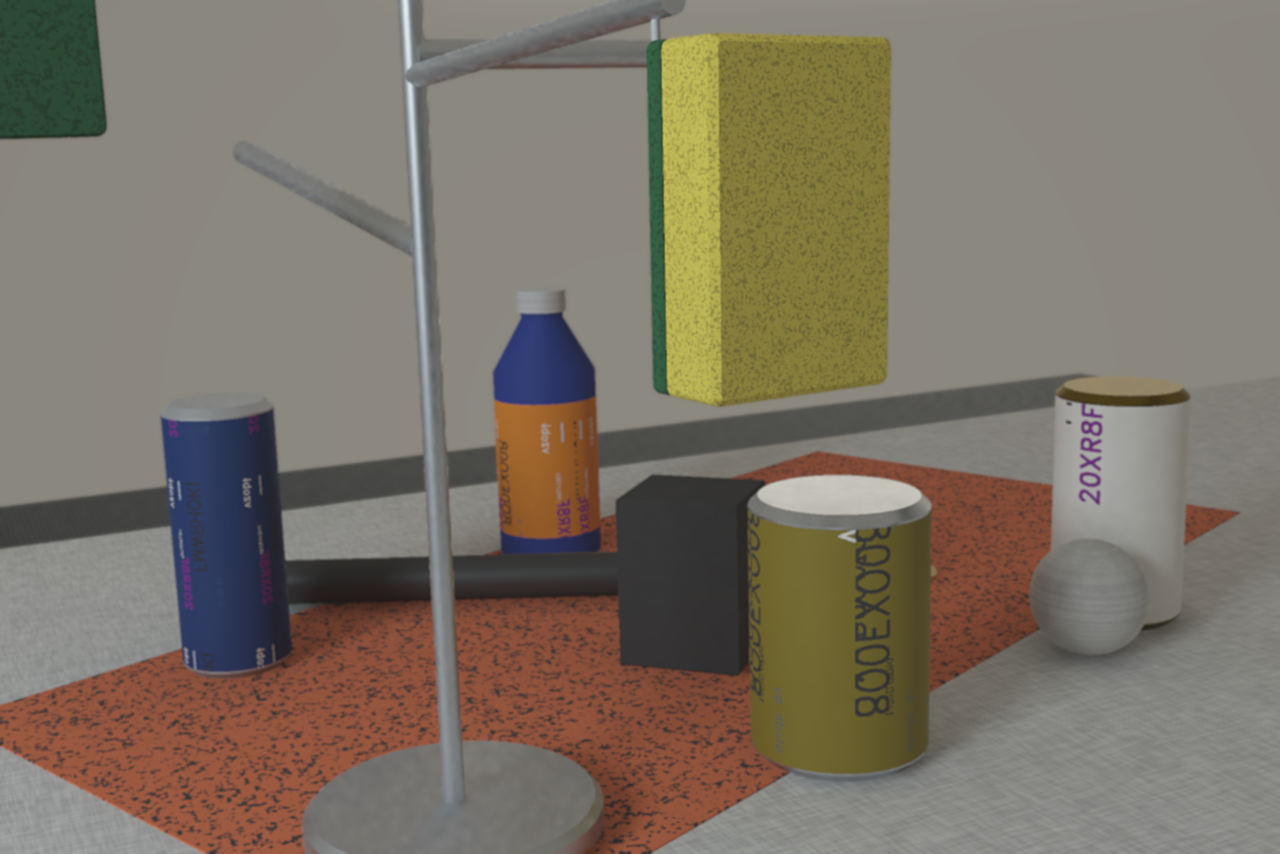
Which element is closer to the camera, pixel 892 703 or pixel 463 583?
pixel 892 703

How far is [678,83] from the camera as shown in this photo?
1.237 feet

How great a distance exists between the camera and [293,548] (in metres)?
0.956

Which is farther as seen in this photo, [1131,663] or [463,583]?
[463,583]

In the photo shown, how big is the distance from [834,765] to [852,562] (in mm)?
84

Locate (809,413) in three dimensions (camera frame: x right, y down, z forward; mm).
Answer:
(693, -55, 6068)

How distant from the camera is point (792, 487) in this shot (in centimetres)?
61.7

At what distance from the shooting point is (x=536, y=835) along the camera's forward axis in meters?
0.524

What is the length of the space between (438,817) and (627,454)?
4.853 meters

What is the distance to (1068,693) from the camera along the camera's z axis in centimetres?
68.0

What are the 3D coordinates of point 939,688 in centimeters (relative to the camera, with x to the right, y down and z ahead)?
(13.9, 12.2, 69.0)

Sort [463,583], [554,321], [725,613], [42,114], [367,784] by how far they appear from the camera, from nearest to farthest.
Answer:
1. [42,114]
2. [367,784]
3. [725,613]
4. [463,583]
5. [554,321]

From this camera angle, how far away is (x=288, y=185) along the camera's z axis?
59.8cm

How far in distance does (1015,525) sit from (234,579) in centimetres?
50.3

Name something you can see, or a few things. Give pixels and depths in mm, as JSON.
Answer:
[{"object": "box", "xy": [684, 573], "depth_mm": 708}]

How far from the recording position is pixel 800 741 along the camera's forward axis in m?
0.591

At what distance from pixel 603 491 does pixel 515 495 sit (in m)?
0.186

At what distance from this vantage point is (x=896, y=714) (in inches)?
23.16
